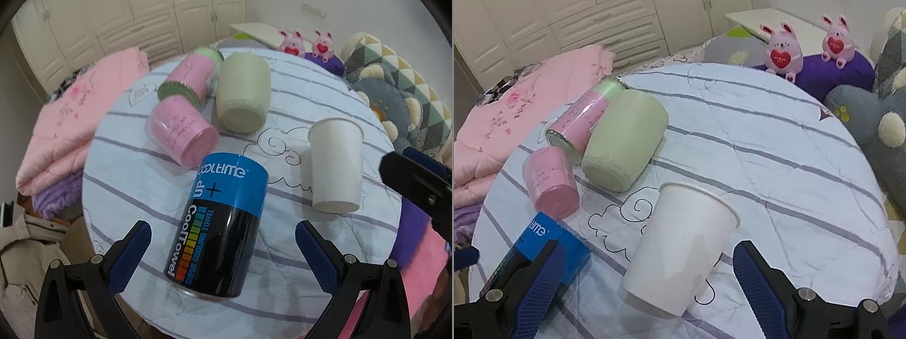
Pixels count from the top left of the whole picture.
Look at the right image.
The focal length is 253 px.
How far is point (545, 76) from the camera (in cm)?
113.8
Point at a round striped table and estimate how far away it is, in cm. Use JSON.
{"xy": [776, 192], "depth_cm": 22.6}
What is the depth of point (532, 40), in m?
1.601
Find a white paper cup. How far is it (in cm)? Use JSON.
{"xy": [680, 248], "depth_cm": 16.4}
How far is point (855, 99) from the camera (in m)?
0.497
